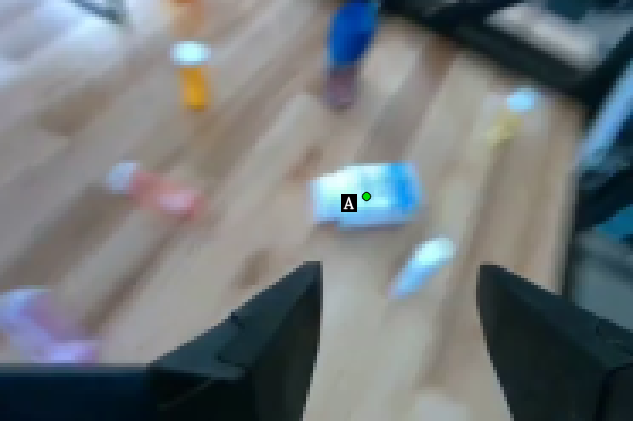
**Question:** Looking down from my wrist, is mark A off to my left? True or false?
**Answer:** True.

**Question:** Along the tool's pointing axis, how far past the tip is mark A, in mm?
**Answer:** 246 millimeters.

